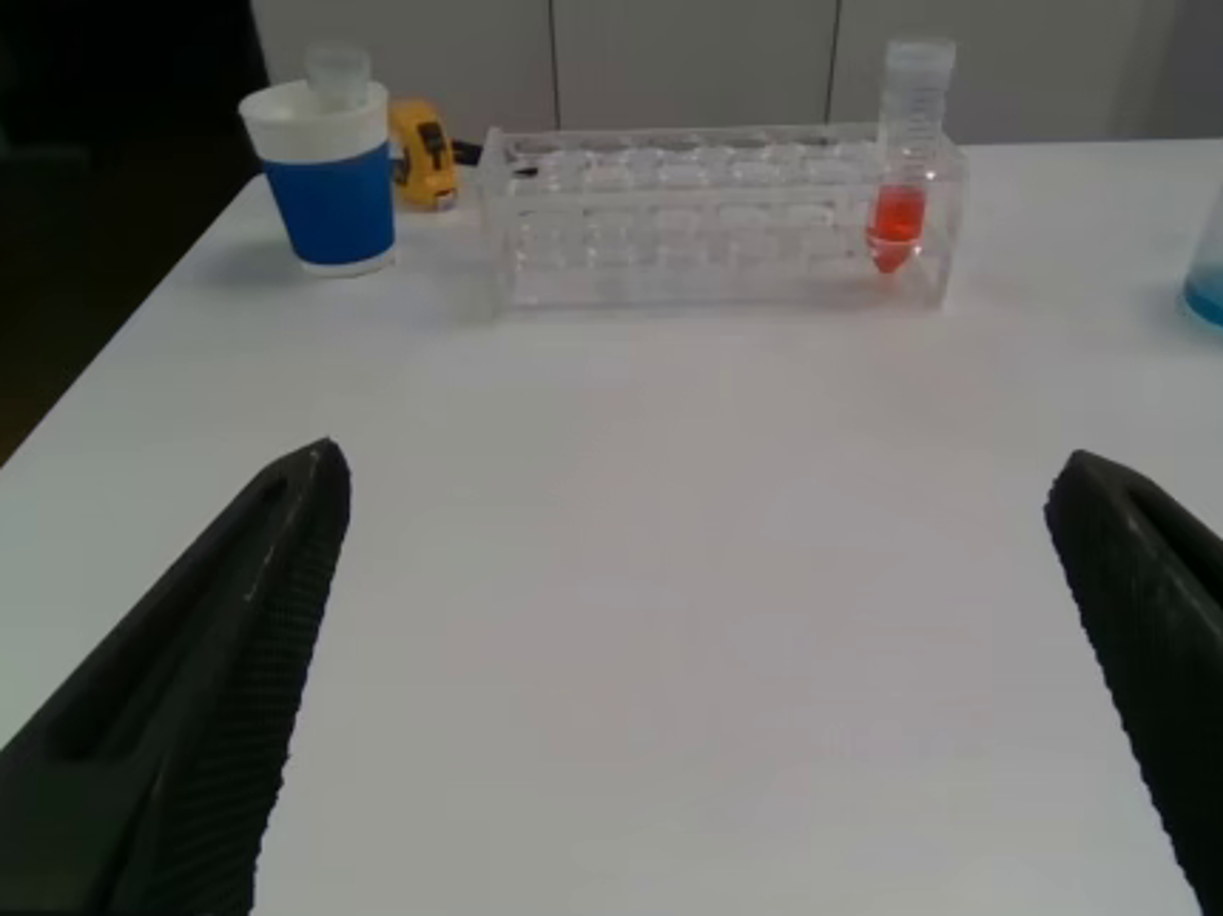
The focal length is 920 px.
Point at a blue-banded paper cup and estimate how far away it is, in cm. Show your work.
Pixel: (322, 146)
Endpoints: (312, 93), (324, 274)
Size in the image = sqrt((324 - 312)^2 + (274 - 93)^2) = 181 px
Real size ≈ 10.0 cm
Distance from the camera = focal length * real size / size in the image = 920 * 10.0 / 181 = 50.8 cm
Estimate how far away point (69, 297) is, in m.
2.20
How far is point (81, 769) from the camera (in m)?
0.07
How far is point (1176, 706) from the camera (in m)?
0.09
